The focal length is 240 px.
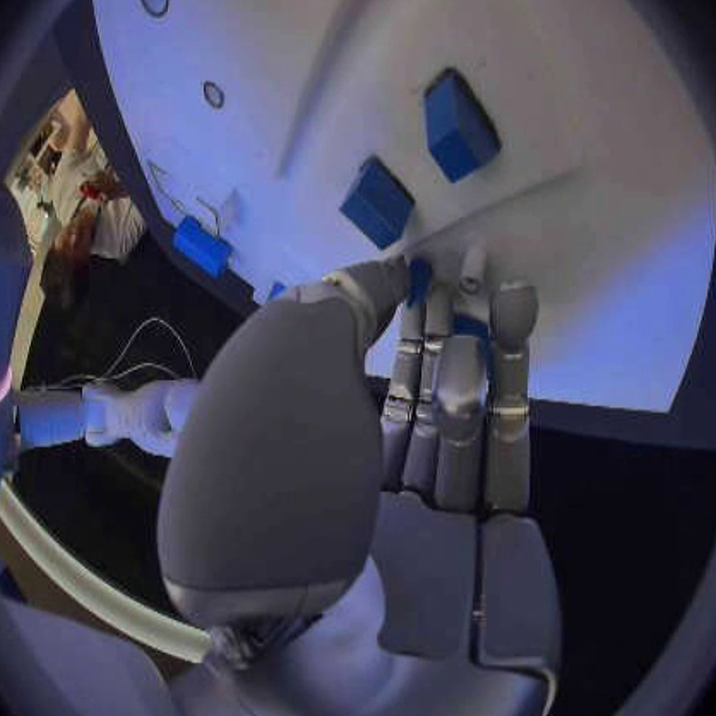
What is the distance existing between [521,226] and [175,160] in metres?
0.203

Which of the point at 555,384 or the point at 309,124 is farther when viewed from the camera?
the point at 555,384

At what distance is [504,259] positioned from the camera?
8.5 cm

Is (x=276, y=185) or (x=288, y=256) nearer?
(x=276, y=185)

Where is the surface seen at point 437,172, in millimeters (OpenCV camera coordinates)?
(26, -49, 64)

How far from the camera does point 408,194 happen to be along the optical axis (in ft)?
0.252

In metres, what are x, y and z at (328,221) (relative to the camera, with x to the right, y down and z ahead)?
(-0.016, -0.059, 0.116)

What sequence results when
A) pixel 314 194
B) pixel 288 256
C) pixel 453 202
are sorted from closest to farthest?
1. pixel 453 202
2. pixel 314 194
3. pixel 288 256

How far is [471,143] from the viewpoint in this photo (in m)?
0.041

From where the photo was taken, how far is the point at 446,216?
77 mm

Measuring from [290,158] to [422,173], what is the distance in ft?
0.209

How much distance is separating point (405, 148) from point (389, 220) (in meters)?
0.021

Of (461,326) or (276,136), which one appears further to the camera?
(461,326)

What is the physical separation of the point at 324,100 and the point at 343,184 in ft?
0.100

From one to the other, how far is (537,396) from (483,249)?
0.442ft

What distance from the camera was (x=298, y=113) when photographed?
6.6cm

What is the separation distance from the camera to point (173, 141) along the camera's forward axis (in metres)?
0.091

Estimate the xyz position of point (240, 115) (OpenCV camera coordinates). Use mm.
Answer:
(-51, -85, 71)

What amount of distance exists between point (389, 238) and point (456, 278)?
0.052 metres

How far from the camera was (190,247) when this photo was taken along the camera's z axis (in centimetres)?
18.6

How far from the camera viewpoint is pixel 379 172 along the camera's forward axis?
71 mm

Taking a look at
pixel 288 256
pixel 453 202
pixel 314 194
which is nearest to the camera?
pixel 453 202

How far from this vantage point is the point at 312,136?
76 mm
